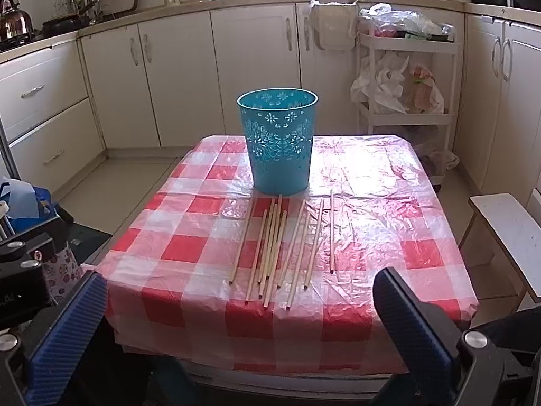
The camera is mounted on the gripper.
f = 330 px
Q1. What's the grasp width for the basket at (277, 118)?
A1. approximately 107 mm

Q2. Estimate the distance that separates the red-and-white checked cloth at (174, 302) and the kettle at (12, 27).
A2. approximately 1706 mm

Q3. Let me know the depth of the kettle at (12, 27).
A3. approximately 1249 mm

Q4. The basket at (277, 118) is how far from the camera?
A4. approximately 474 mm

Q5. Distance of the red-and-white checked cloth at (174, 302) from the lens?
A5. approximately 369 mm

